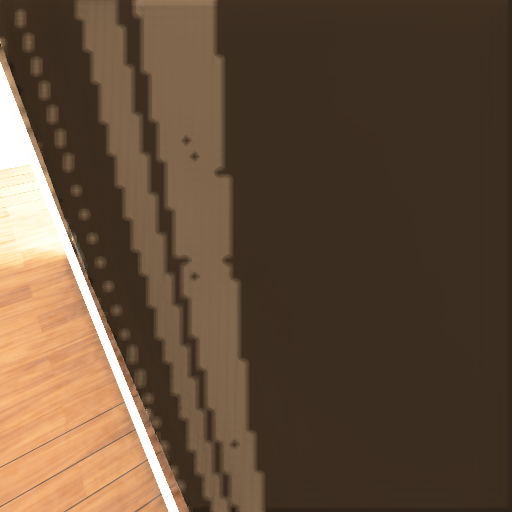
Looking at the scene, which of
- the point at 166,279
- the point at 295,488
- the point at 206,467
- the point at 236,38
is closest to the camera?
the point at 236,38

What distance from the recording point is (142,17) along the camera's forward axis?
0.145m

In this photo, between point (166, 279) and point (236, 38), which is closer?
point (236, 38)

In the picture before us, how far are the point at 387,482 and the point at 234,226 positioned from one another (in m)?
0.103

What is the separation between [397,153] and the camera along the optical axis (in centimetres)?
6.7

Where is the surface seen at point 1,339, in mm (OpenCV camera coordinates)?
(-1197, 393, 1585)

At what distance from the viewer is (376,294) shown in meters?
0.084

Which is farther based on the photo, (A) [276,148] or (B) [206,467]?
(B) [206,467]

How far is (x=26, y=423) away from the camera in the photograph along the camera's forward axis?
52.68 inches

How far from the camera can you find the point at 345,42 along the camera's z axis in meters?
0.068

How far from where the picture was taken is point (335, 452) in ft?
0.426

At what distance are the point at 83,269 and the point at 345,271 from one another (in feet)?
6.950

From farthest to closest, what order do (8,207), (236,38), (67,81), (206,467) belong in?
(8,207), (206,467), (67,81), (236,38)

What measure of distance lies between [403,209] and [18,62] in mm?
1109

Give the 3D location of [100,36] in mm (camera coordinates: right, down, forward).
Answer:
(-94, -132, 204)

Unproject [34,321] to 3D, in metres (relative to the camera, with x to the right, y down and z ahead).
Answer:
(-1.098, 0.325, 1.671)

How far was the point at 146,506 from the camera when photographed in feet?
3.886

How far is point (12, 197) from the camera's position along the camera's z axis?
236.2 centimetres

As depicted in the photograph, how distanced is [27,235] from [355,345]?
8.144 feet

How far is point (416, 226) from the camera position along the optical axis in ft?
0.224

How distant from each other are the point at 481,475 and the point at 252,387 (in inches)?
4.88

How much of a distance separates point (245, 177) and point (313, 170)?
3.5 centimetres

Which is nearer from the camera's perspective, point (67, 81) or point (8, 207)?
point (67, 81)
